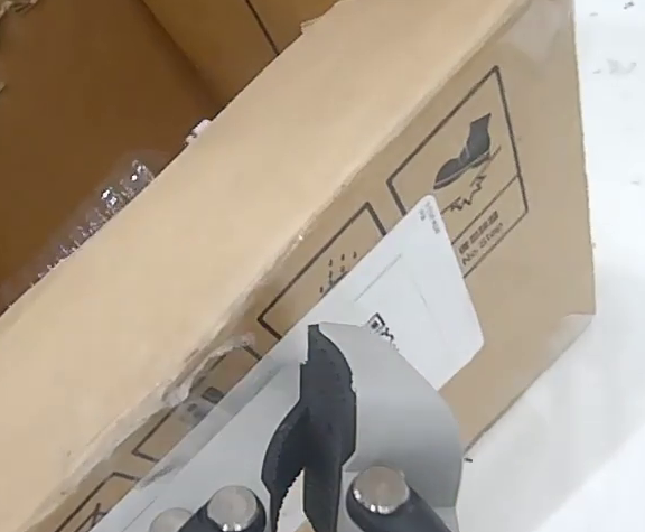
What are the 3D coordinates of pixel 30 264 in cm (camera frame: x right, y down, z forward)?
(-19.1, 0.0, 34.7)

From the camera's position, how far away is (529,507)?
197 millimetres

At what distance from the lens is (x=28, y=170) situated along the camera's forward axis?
1.076 ft

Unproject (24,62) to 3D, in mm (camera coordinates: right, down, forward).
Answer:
(-165, -110, 308)

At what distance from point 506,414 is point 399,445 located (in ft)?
0.498

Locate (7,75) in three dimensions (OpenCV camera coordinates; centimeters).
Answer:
(-17.3, -10.2, 30.5)

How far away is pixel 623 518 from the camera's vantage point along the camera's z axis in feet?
0.597

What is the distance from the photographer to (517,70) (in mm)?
130

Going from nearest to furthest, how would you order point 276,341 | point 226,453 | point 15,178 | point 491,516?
point 226,453
point 276,341
point 491,516
point 15,178

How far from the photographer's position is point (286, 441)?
0.326 feet

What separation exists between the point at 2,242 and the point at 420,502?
1.108ft

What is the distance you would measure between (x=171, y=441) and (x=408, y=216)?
0.246ft

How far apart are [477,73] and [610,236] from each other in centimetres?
15.8

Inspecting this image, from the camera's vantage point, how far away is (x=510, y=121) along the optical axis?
136 millimetres

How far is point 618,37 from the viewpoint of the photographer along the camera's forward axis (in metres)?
0.305

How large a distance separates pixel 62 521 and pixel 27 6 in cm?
28.8

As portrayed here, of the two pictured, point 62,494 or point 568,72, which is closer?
point 62,494

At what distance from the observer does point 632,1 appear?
1.030ft

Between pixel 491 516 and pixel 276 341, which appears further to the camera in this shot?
pixel 491 516

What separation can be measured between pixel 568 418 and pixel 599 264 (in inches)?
2.84

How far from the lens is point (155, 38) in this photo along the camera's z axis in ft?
1.124

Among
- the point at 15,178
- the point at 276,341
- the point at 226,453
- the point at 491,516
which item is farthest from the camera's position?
the point at 15,178
